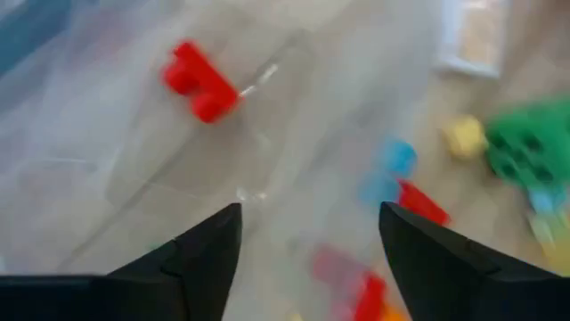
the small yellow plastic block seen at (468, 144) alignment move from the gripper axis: 0.188m right; 0.032m down
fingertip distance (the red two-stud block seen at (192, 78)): 0.172m
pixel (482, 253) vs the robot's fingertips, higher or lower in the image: lower
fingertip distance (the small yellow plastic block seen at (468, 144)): 0.282m
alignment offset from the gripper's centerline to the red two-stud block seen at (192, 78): 0.087m left; 0.040m up
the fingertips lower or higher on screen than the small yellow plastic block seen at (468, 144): lower
